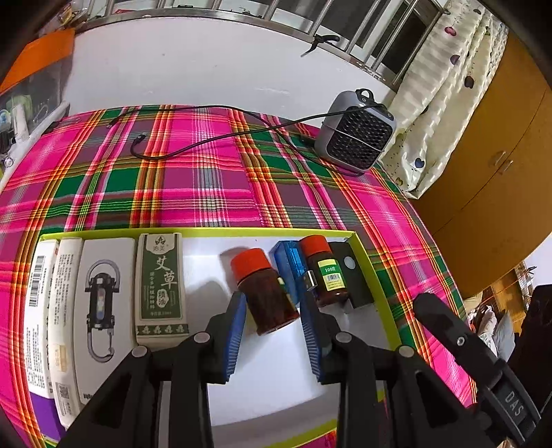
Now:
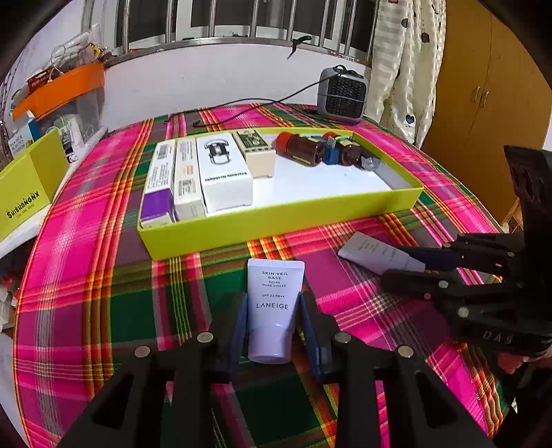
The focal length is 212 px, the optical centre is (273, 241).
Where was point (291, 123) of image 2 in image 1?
[268, 168]
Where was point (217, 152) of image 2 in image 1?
[99, 315]
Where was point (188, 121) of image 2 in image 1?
[133, 132]
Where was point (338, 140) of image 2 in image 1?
[322, 271]
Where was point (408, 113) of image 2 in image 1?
[420, 156]
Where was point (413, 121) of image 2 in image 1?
[422, 166]
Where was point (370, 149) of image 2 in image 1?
[368, 277]
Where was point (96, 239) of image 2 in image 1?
out of view
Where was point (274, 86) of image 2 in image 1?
[275, 86]
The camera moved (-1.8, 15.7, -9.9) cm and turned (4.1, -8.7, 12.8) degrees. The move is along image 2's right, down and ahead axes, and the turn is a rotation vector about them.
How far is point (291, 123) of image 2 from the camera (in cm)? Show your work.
In image 1: (268, 168)
Lens distortion: too large to triangulate
Estimated depth ≈ 37.7 cm
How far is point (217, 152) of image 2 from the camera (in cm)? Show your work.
In image 1: (99, 315)
Lens distortion: too large to triangulate
Estimated depth ≈ 19.2 cm
